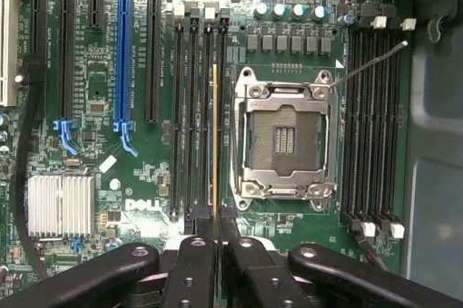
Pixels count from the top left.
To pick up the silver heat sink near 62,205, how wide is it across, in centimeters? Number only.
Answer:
4.6
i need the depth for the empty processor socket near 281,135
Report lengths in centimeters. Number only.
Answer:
25.7
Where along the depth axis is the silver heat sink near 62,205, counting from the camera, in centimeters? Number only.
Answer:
25.2
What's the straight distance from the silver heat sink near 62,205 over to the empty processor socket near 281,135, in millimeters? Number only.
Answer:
164
